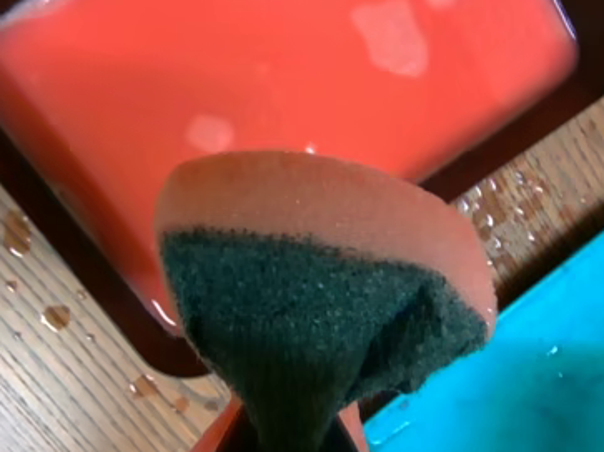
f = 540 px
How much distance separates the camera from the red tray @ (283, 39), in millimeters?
Around 258 millimeters.
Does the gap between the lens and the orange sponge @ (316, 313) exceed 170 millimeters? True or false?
false
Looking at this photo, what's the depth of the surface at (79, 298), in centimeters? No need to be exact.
Its depth is about 26 centimeters.
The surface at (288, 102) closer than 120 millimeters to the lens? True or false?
false
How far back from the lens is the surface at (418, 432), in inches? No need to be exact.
12 inches from the camera.
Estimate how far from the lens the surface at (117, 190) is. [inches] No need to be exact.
Around 10 inches.
